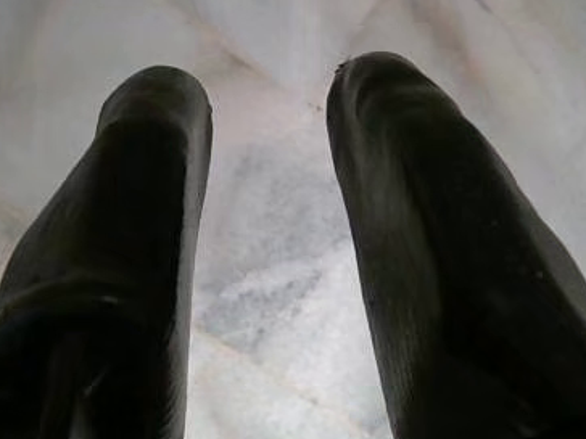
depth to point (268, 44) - 63.4 cm.
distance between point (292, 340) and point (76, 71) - 34.4 cm.
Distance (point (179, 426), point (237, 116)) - 56.1 cm.
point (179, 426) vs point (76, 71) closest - Point (179, 426).
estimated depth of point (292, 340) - 67.9 cm.
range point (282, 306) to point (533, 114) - 34.3 cm.
